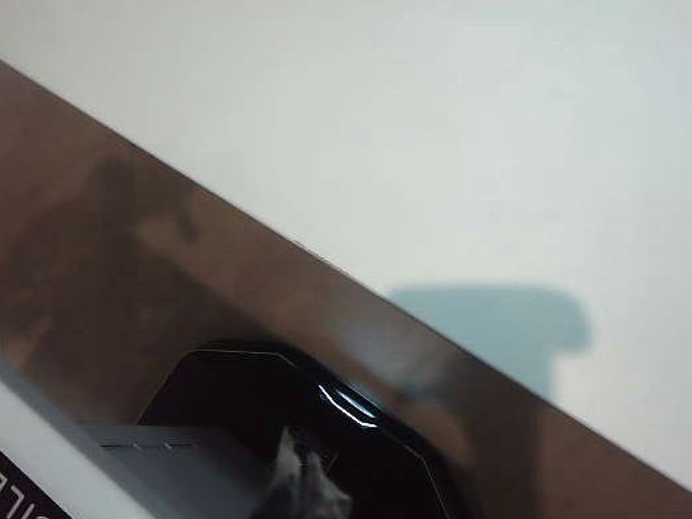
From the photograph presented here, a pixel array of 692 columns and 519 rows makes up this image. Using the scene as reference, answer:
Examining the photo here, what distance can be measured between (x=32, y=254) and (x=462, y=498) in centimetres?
91.4

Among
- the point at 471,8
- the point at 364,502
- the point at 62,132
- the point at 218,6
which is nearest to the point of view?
the point at 471,8

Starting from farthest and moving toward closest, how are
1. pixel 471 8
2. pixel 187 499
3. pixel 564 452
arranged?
1. pixel 564 452
2. pixel 187 499
3. pixel 471 8

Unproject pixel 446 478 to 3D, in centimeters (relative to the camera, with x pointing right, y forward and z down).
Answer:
(14.9, 91.3, 32.5)

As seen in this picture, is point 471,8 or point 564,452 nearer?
point 471,8

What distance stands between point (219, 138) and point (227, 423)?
69.9 cm

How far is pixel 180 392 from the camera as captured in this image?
3.120 feet

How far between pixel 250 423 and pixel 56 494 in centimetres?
63.3

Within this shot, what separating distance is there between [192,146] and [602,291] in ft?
0.679

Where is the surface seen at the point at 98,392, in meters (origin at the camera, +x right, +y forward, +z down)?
(-0.451, 1.125, 0.242)

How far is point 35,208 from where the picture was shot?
4.011ft

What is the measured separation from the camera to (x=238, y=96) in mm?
309

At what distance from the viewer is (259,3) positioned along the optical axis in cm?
31.6

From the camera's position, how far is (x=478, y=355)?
0.259 metres

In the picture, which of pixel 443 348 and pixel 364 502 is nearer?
pixel 364 502

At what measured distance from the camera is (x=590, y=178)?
0.260 meters

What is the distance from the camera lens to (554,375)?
25.0cm

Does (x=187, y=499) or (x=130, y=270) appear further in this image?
(x=130, y=270)

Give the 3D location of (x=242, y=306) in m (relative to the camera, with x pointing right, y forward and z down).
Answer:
(-0.185, 1.083, 0.083)

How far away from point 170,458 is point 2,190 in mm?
850

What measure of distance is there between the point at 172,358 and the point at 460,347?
92.3cm

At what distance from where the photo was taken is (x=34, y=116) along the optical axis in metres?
1.267

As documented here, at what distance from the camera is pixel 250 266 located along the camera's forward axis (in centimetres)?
109.1
